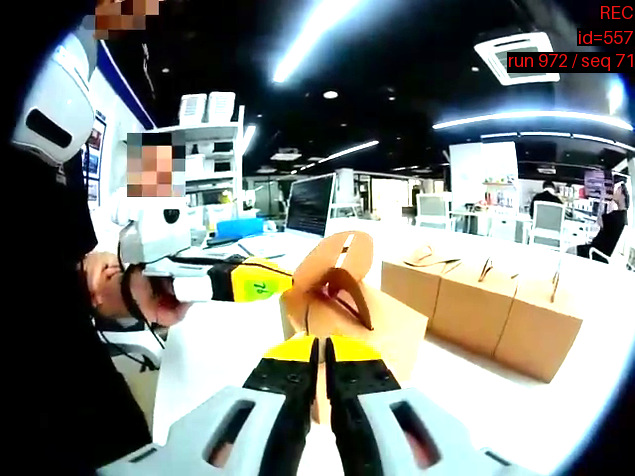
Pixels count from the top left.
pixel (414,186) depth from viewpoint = 204.5 inches
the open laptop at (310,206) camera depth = 32.1 inches
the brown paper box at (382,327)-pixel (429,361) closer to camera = The brown paper box at (382,327)
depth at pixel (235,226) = 42.9 inches
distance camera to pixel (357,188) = 213.7 inches
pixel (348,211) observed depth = 212.4 inches
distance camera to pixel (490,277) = 7.2 inches
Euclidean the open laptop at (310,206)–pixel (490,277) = 27.6 inches
